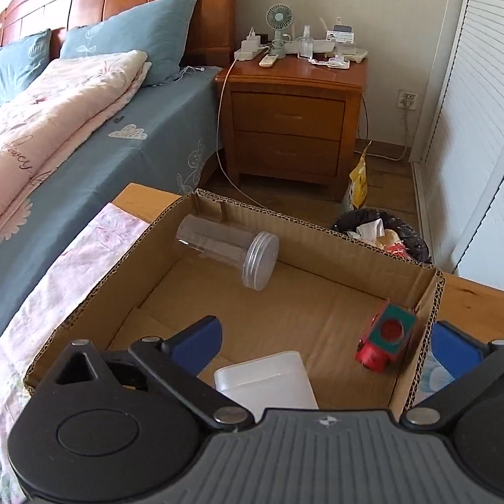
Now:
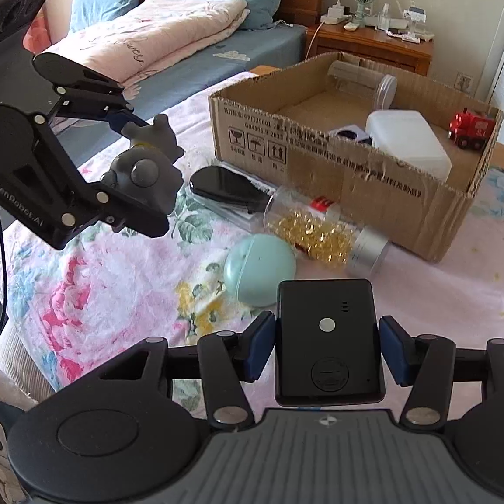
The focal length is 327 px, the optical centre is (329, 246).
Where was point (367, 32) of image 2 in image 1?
[287, 64]
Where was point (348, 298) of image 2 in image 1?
out of view
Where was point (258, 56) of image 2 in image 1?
[157, 128]
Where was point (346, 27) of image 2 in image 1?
[262, 63]
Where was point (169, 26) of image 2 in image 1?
[56, 111]
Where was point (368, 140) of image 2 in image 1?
hidden
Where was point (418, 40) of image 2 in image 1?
[347, 64]
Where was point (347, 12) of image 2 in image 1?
[264, 41]
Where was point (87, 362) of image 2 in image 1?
out of view
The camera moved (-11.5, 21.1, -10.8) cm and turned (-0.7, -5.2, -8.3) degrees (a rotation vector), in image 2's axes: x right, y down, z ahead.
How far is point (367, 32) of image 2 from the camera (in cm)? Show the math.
Same point in image 1: (287, 64)
Lens distortion: too large to triangulate
Depth by eye ≈ 107.1 cm
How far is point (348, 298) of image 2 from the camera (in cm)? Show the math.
Same point in image 1: out of view, so can't triangulate
Depth by eye ≈ 14.4 cm
